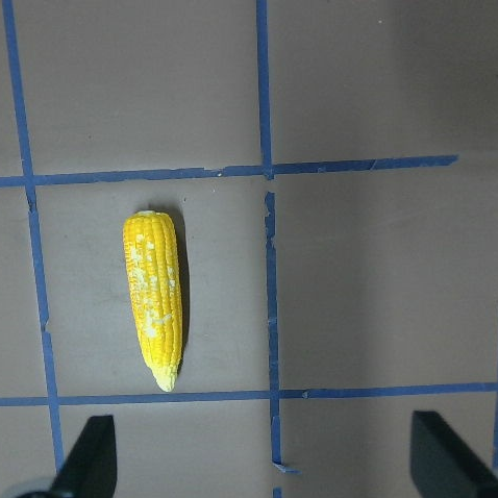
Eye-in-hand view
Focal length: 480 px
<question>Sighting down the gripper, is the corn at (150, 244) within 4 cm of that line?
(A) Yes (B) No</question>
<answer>B</answer>
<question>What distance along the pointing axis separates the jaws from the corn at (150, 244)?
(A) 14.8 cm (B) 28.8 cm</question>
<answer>B</answer>
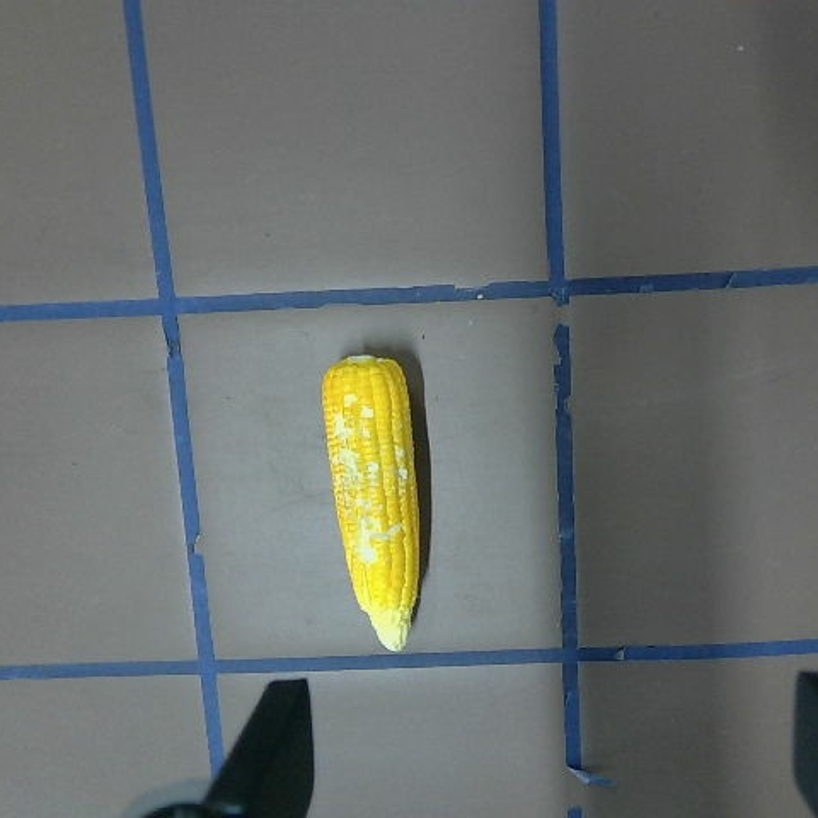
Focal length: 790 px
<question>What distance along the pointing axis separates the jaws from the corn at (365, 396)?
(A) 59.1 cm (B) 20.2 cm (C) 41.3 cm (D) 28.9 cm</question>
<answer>D</answer>
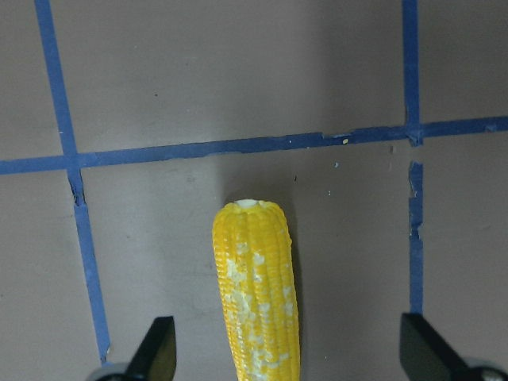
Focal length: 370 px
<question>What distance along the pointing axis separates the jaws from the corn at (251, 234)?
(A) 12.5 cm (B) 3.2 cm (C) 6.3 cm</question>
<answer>C</answer>
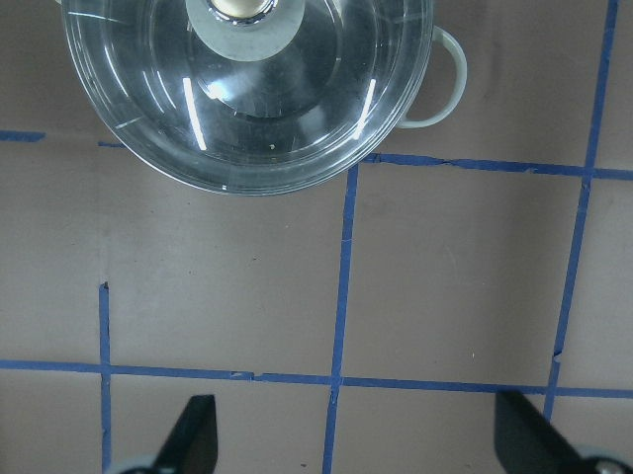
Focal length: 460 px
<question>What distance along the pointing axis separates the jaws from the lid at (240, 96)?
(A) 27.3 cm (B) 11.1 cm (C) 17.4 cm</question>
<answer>A</answer>
